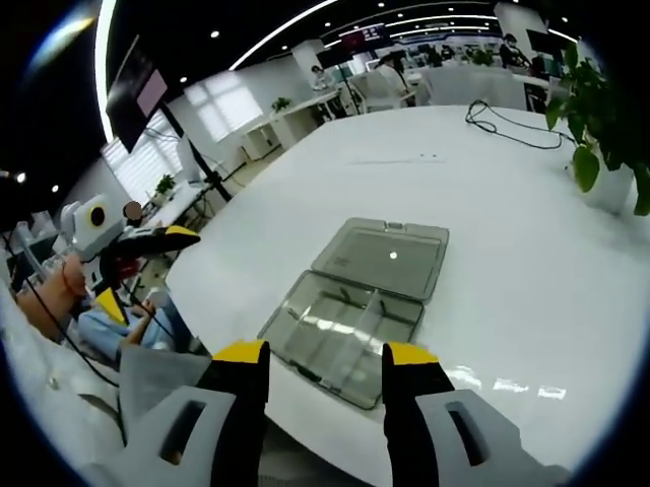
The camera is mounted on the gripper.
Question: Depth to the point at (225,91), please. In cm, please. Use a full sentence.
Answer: The point at (225,91) has a depth from the camera of 390.3 centimeters.

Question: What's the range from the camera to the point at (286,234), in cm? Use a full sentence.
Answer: From the lens, the point at (286,234) is about 45.2 centimeters away.

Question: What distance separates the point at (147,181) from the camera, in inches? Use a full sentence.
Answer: The range from the camera to the point at (147,181) is 130.8 inches.

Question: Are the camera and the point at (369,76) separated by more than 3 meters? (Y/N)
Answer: N

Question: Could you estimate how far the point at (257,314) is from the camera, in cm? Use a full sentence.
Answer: The point at (257,314) sits 32.8 centimeters from the camera.

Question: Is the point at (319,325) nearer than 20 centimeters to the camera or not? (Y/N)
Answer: N

